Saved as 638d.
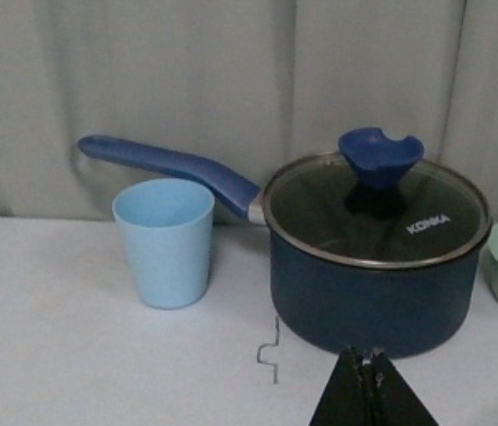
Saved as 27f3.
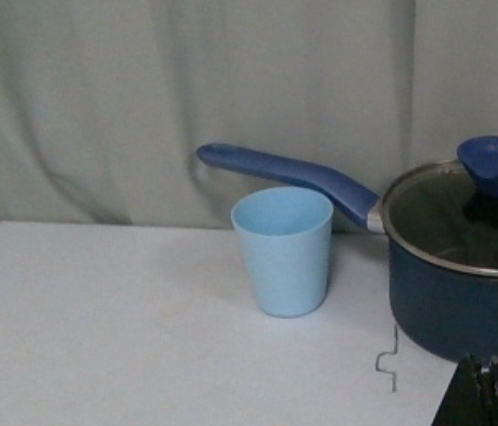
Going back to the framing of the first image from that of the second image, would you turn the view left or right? right
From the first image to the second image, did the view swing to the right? no
